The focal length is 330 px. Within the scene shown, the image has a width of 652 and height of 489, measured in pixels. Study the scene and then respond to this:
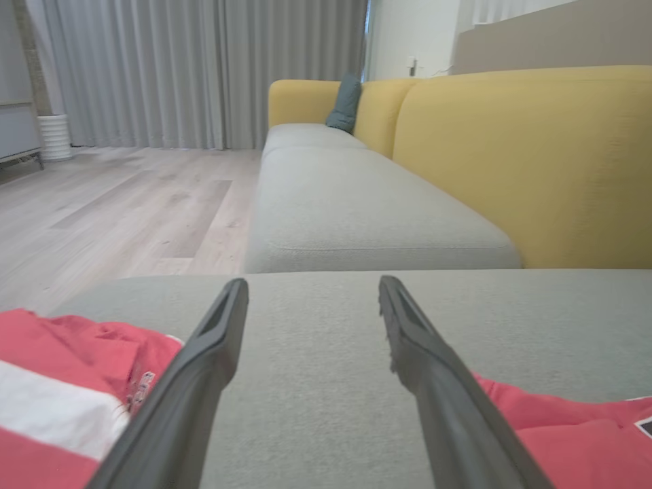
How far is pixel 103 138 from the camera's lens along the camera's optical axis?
3.410 meters

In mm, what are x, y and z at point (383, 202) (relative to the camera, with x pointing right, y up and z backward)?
(132, 96, -776)

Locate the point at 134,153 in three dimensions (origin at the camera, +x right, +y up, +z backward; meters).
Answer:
(-1.869, 0.897, -3.173)

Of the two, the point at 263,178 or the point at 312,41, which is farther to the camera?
the point at 312,41

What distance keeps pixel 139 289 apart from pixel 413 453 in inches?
14.26

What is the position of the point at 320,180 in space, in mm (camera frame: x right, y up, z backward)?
(-17, 179, -946)

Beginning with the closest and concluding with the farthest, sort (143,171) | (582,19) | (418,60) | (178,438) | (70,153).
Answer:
(178,438), (582,19), (418,60), (143,171), (70,153)

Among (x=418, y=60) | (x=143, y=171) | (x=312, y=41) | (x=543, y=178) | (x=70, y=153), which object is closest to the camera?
(x=543, y=178)

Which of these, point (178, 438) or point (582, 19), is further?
point (582, 19)

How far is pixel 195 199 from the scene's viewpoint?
1.943m

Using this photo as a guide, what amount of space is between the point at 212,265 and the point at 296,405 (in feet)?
3.459

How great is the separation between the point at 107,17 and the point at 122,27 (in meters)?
0.147

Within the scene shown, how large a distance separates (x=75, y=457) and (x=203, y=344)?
0.188 meters

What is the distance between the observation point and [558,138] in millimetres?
663

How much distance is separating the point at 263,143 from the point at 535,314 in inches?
142.27

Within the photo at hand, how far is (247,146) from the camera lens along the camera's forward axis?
366.3 centimetres

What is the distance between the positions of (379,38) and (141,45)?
89.18 inches

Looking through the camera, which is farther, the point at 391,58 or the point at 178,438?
the point at 391,58

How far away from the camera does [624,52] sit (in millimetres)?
848

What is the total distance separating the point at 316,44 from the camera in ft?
11.110

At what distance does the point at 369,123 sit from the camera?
6.543ft

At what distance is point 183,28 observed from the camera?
3.147 meters

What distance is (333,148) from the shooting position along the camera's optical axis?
5.071 feet
